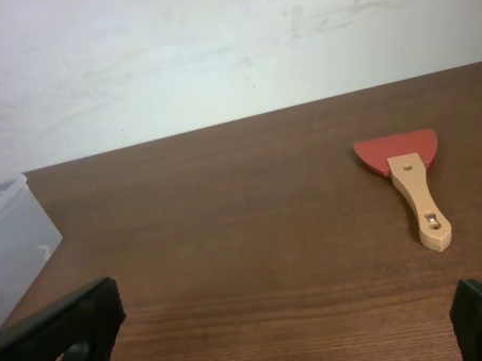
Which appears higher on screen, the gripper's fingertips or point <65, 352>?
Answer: The gripper's fingertips are higher in the camera image.
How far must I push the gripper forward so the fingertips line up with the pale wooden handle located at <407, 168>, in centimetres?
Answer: The pale wooden handle located at <407, 168>: 26.8 cm.
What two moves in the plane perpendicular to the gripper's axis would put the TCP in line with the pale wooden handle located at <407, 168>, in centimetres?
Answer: It's 13.3 cm right and 8.4 cm down in the gripper's frame.
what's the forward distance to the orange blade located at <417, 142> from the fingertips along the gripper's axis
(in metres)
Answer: Estimated 0.330 m.
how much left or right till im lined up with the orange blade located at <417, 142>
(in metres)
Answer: Estimate: 0.164 m right.
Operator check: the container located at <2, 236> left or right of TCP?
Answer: Left, that's it.
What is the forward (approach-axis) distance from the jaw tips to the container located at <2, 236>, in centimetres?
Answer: Close to 22.6 cm.
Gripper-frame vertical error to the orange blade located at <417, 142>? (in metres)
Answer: The gripper's vertical error to the orange blade located at <417, 142>, expressed in its own frame, is 0.076 m down.
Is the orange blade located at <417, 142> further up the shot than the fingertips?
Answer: Yes.
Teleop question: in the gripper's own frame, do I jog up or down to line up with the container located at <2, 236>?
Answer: In the gripper's own frame, pointing straight at the container located at <2, 236> requires the gripper to move down.
